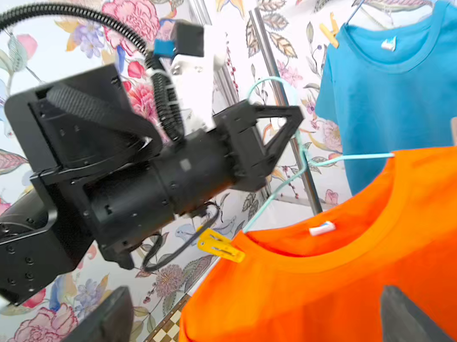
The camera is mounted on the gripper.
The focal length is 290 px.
(1) If a perception system reported the yellow clothespin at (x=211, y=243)'s side relative to the gripper in the camera view without error, which side would it report, right or left?
Solution: Left
(2) Scanning the gripper left-to-right across the camera view, does it line up with the yellow clothespin before or after crossing where it is now?
Solution: Before
